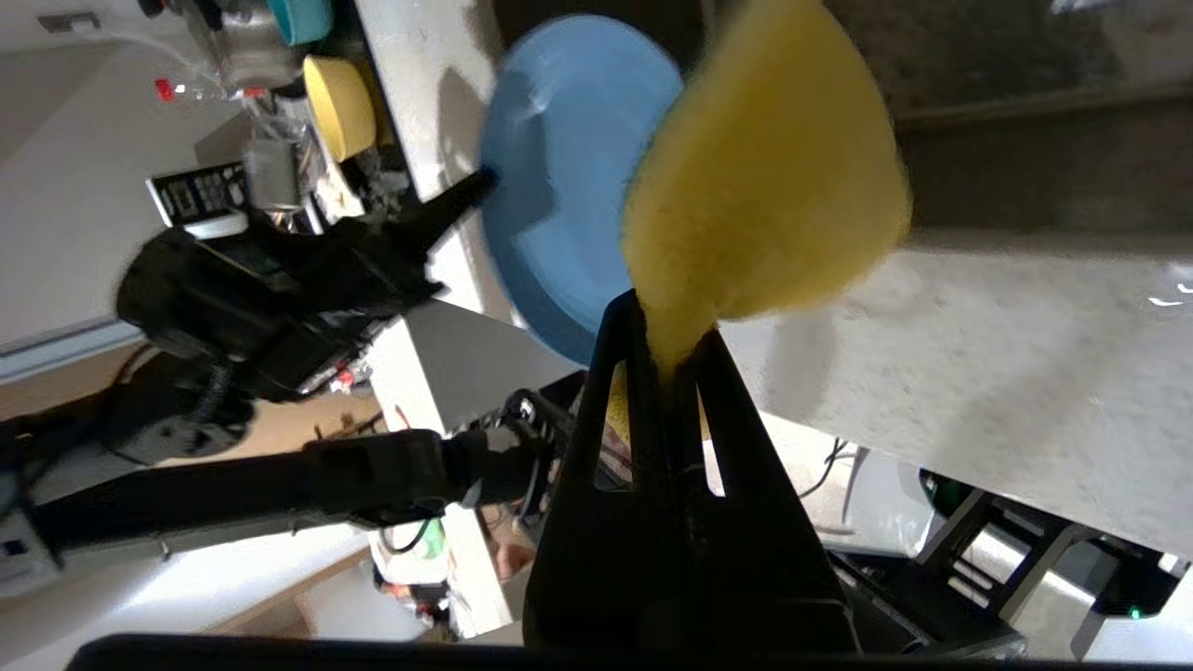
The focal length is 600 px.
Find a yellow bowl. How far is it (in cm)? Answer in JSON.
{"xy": [337, 91], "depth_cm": 69.7}
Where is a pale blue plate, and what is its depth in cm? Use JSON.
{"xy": [553, 253], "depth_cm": 42.0}
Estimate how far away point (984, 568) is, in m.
0.826
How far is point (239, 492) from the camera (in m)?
0.492
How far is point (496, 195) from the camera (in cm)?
42.4
